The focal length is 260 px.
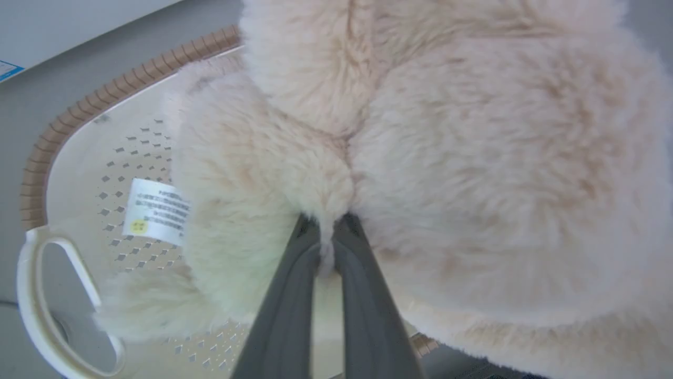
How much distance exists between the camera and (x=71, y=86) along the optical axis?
0.300m

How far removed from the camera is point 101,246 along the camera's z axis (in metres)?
0.188

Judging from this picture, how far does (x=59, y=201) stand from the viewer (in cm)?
16.8

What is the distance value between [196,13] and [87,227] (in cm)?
26.4

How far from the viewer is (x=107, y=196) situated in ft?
0.649

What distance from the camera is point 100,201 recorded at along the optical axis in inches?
7.61

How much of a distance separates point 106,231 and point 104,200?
2.4 centimetres

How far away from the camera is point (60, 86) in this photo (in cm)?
29.9

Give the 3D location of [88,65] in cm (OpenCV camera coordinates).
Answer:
(-29.6, -14.3, 29.9)

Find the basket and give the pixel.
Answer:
[78,173]

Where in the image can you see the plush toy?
(473,158)

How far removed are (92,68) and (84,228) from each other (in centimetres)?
23.6

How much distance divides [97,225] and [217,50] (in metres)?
0.158

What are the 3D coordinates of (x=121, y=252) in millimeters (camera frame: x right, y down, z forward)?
(-166, 54, 198)

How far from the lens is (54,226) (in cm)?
16.4

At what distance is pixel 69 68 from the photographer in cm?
29.6
